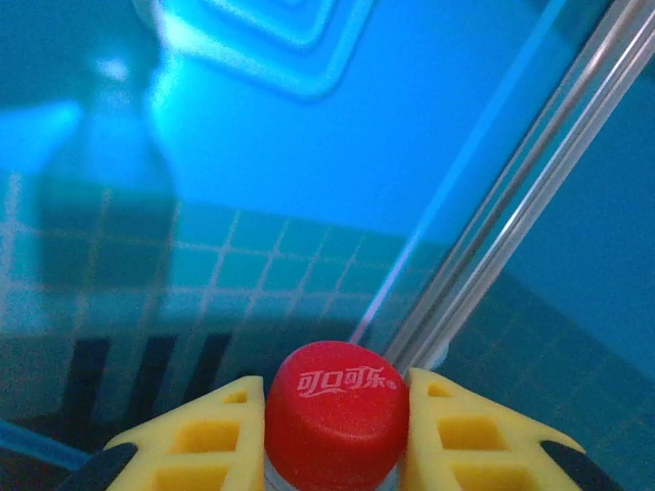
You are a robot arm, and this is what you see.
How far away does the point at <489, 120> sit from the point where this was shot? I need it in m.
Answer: about 0.319 m
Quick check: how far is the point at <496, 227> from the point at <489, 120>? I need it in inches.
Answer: about 4.0 in
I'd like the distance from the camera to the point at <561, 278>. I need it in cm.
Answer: about 35.2 cm
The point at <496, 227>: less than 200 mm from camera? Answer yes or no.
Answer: no
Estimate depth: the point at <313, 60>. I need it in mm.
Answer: about 220 mm
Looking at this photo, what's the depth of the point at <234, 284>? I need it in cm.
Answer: about 28.5 cm
